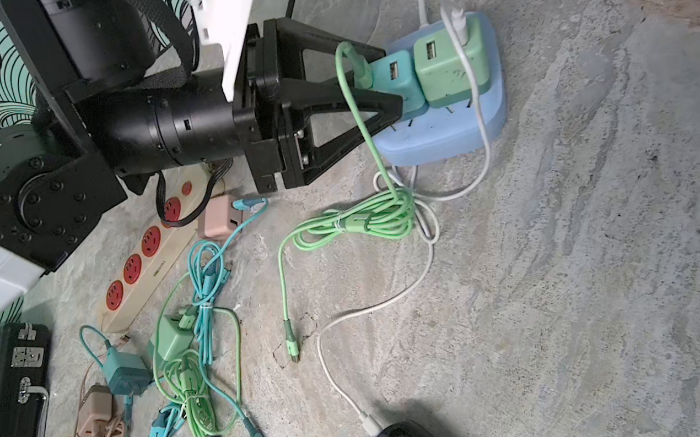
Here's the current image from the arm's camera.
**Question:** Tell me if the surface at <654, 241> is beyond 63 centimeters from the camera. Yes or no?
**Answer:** No.

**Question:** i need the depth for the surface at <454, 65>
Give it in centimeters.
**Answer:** Estimated at 26.5 centimeters.

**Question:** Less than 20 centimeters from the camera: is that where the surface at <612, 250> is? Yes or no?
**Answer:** No.

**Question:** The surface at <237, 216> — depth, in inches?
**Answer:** Estimated at 15.8 inches.

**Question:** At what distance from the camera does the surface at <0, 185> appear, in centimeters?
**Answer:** About 18.5 centimeters.

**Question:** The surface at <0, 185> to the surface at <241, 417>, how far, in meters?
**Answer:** Estimated: 0.259 meters.

